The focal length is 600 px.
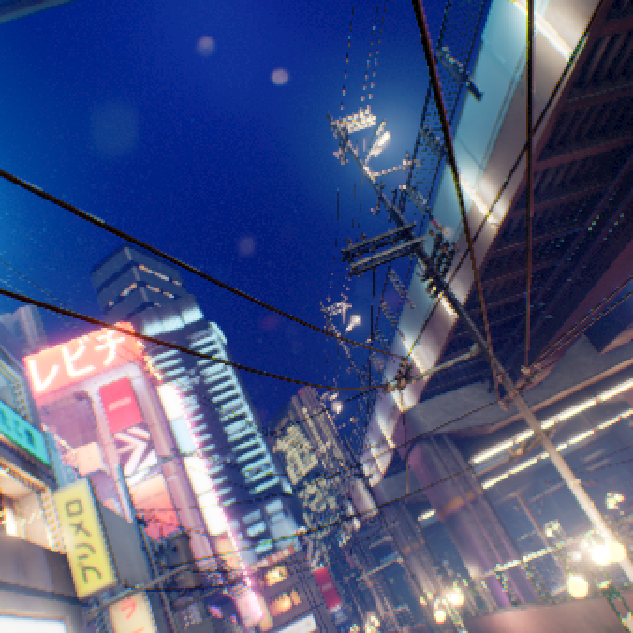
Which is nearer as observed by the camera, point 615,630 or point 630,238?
point 615,630

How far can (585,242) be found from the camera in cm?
1768

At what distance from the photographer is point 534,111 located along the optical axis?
491 inches

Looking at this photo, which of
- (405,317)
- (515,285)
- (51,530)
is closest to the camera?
(51,530)

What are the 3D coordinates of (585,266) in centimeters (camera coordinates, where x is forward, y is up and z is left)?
(1809, 151, -818)

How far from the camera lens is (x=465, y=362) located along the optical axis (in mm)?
24683

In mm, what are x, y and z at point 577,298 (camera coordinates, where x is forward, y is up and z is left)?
(18988, 571, -8339)

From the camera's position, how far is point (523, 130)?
1303 centimetres

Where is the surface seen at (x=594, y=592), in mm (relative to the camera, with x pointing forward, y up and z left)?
(12851, -5932, -5990)

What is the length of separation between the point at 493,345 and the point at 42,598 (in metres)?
18.7

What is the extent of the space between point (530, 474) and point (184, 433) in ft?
119

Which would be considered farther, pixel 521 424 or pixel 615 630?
pixel 521 424

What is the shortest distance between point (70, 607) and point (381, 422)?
75.2 feet

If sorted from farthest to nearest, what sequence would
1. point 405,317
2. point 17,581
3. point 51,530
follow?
point 405,317 > point 51,530 > point 17,581

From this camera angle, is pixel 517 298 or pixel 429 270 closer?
pixel 429 270

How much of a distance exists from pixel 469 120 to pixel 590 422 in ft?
112

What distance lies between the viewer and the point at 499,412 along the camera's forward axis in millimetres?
26366

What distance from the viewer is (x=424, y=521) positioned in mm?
58804

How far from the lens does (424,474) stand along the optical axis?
27.0m

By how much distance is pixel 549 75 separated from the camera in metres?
11.7

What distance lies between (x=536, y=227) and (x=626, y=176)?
105 inches

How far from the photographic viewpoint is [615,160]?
1541 cm

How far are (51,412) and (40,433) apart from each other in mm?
38534
